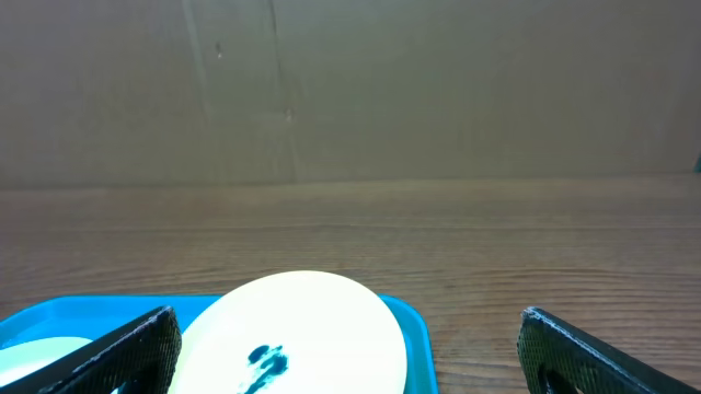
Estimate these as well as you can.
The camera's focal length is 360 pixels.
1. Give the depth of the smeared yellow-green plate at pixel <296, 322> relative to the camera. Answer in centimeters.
32.1 centimeters.
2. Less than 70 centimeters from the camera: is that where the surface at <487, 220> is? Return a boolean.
true
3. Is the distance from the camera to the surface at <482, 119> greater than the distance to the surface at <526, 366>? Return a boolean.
true
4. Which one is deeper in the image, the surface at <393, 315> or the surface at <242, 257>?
the surface at <242, 257>
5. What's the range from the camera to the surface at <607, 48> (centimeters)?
Somewhere near 50.7 centimeters.
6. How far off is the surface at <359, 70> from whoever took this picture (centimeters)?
55.5 centimeters.
